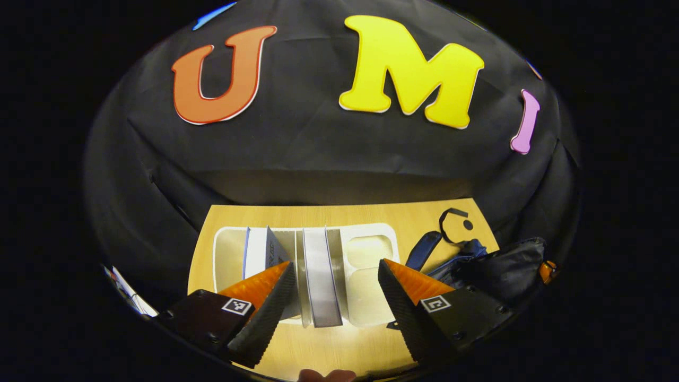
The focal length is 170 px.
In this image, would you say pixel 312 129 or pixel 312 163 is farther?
pixel 312 163

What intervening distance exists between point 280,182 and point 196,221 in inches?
22.31

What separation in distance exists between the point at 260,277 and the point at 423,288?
0.403 feet

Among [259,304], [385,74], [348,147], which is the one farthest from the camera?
[348,147]

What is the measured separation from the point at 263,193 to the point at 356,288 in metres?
0.395

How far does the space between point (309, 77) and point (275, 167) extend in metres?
0.255

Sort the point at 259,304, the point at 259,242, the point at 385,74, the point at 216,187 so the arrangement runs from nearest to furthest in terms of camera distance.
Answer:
the point at 259,304
the point at 259,242
the point at 385,74
the point at 216,187

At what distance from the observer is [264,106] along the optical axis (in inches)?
10.76

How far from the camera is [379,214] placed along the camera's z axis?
54.3cm

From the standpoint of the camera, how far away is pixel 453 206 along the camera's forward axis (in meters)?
0.594

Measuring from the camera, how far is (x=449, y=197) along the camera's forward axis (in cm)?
59.2

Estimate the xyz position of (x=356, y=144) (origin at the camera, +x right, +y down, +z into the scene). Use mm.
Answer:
(41, -126, 361)

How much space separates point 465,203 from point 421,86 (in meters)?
0.633

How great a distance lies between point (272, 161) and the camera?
0.381m

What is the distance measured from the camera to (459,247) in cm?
43.2

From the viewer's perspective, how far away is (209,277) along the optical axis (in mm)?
300

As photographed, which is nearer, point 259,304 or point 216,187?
point 259,304

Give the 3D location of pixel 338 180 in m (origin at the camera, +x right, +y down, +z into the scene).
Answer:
(-0.001, -0.040, 0.454)

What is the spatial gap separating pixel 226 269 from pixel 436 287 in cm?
34.6

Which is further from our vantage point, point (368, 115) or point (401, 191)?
point (401, 191)

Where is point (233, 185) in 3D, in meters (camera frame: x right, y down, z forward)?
(-0.315, -0.026, 0.436)

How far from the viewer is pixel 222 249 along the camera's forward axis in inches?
9.78

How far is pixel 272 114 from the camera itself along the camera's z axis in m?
0.290
